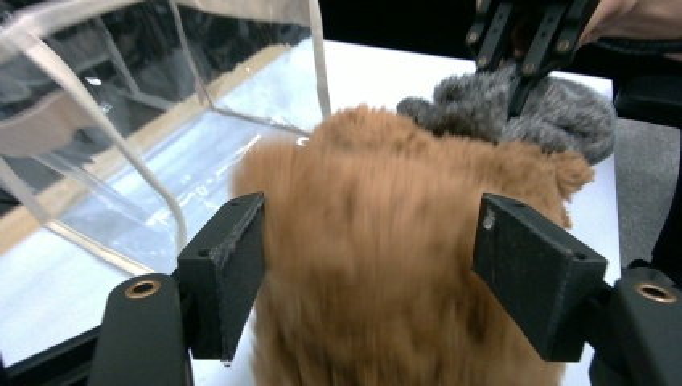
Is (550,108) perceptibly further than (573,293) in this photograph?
Yes

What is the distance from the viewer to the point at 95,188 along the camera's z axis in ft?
1.262

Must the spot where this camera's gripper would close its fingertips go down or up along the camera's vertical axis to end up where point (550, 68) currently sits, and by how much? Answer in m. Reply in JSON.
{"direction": "up", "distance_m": 0.088}

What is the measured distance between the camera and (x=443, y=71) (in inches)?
20.81

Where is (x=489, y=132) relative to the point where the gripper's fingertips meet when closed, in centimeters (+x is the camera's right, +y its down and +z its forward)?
(8.5, -4.5, 10.9)

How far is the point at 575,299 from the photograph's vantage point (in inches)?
2.63

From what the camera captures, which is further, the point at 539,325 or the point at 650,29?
the point at 650,29

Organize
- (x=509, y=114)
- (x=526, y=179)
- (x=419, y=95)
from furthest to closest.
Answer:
(x=419, y=95) → (x=509, y=114) → (x=526, y=179)

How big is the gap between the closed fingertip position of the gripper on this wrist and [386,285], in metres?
0.025

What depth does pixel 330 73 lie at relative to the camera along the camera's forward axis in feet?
1.791

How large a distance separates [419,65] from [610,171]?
0.305 meters

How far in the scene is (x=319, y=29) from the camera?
1.015 feet

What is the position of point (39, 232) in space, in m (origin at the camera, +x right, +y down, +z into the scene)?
(-0.298, 0.040, 0.343)

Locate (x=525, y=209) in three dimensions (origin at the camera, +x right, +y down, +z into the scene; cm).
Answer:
(4.6, 0.4, 8.6)

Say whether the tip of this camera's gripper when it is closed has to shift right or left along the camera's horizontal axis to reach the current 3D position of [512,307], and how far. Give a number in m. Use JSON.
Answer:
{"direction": "right", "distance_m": 0.030}

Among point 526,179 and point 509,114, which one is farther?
point 509,114

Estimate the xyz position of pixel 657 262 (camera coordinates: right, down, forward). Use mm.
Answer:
(455, 101, 495)

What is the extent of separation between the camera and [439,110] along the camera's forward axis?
0.751 ft

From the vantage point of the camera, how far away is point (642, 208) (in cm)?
114.6

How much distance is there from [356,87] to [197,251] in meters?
0.474

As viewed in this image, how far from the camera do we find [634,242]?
106.1 cm

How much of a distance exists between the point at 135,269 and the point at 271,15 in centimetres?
27.2

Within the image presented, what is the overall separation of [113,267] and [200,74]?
26.9cm

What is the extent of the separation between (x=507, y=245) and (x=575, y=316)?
0.021 metres

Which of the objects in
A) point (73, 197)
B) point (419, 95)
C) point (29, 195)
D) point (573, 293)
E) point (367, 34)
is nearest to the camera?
point (573, 293)

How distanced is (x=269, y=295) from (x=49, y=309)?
28.4cm

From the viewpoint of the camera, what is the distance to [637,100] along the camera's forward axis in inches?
15.52
